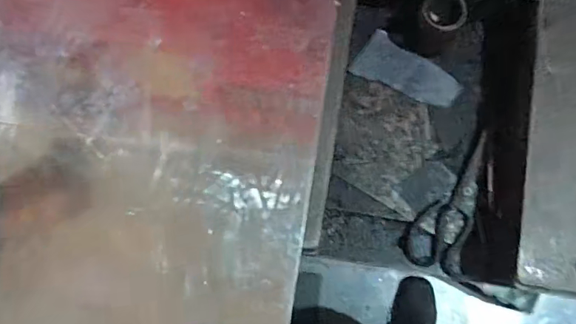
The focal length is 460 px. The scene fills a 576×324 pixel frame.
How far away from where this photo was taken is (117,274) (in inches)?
21.90

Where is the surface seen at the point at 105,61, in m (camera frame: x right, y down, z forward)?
(-0.238, -0.131, 0.596)

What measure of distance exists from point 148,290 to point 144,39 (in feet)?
1.055

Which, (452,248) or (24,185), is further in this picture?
(452,248)

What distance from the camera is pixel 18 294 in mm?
551

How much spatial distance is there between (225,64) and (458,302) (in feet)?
3.512

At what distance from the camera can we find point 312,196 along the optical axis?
22.24 inches

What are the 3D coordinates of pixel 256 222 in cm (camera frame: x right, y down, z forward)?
(-4.0, 7.5, 56.0)

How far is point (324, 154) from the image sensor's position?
0.577m

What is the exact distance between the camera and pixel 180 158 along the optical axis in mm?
571

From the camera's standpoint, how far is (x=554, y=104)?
0.578 meters

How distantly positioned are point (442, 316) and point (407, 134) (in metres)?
0.812

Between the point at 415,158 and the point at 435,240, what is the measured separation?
11.8 centimetres

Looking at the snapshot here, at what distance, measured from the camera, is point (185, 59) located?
0.597 meters

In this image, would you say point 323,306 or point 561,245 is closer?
point 561,245

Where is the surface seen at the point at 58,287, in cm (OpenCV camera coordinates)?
(-28.5, 15.6, 55.2)

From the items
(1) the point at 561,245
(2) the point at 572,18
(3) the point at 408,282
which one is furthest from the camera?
(3) the point at 408,282

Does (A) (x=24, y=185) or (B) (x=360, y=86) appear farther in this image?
(B) (x=360, y=86)

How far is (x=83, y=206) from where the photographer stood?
0.568m

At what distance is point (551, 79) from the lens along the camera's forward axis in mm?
586

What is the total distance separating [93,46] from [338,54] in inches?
12.54

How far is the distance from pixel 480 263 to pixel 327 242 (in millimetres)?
203

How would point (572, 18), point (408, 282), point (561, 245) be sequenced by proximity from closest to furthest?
point (561, 245), point (572, 18), point (408, 282)
